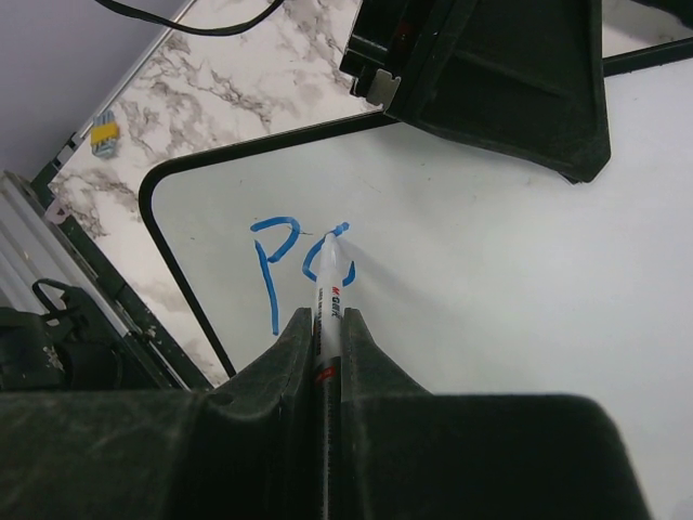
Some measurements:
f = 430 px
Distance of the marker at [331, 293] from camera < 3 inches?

no

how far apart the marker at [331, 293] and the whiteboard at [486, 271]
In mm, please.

81

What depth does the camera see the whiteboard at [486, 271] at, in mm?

187

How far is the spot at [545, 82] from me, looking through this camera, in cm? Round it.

13

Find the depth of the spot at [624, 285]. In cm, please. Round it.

18

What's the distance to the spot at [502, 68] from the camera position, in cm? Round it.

12

